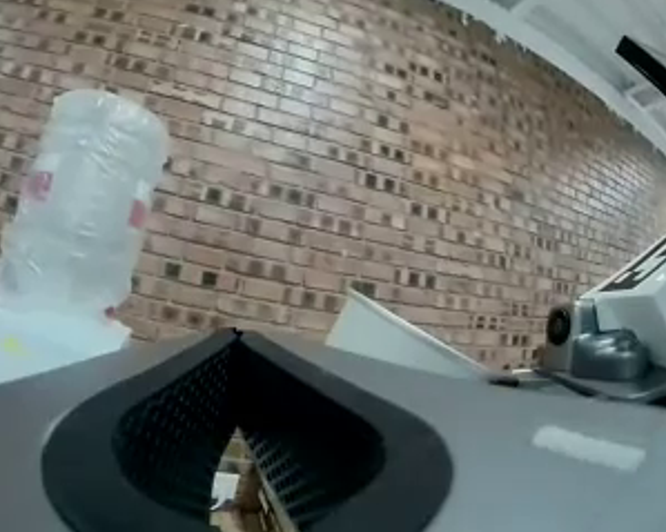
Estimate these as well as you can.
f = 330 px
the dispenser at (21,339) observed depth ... 0.380 meters.
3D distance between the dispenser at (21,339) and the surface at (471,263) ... 1.330 meters.
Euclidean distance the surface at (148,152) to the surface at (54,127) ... 0.187 meters.
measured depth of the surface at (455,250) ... 1.254 meters.
